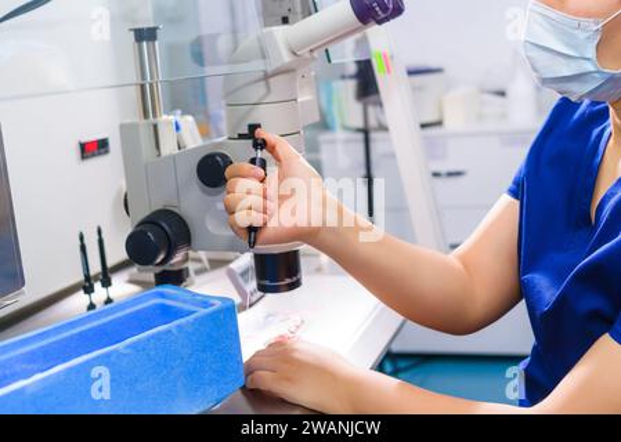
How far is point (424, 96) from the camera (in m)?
2.930
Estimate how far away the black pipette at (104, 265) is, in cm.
131.5
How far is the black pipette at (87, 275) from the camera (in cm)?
129.0
